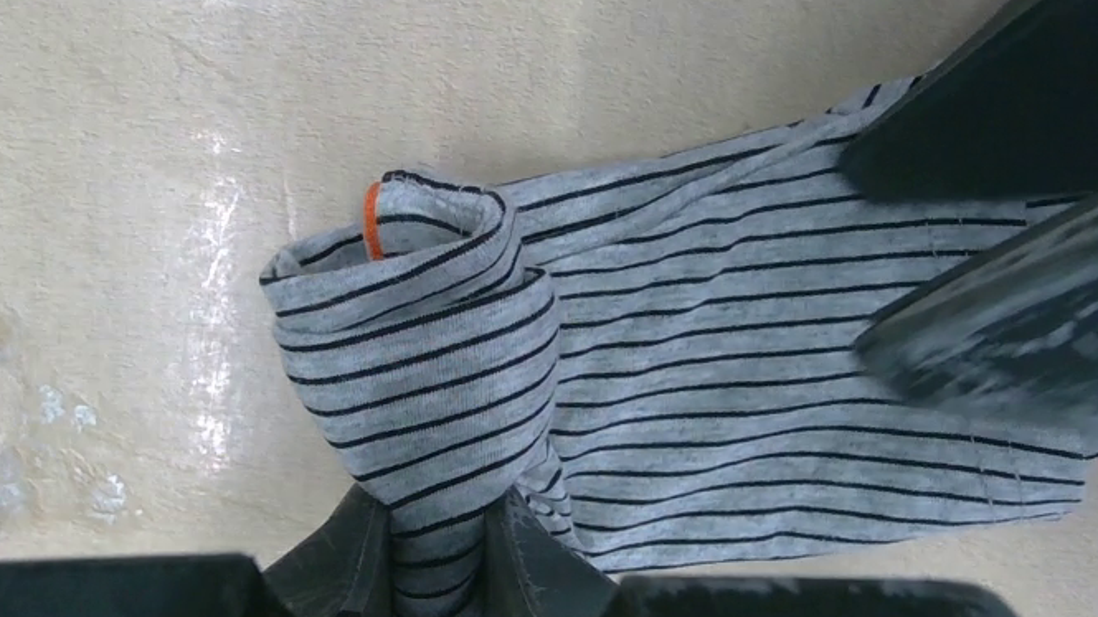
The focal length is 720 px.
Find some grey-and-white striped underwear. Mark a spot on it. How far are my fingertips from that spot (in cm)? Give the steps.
Where the fingertips would meet: pixel (440, 484), depth ≈ 14.6 cm
Grey-and-white striped underwear: pixel (651, 409), depth ≈ 15.0 cm
Forward = object depth - fingertip depth = 15.0 - 14.6 = 0.4 cm
Right of the fingertips ≈ 4.4 cm
Down from the fingertips ≈ -1.5 cm
Straight-line distance = √(forward² + right² + down²) = √(0.4² + 4.4² + (-1.5)²) = 4.7 cm
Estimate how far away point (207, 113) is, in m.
0.150
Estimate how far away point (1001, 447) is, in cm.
15.3
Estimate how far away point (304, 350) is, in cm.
11.2
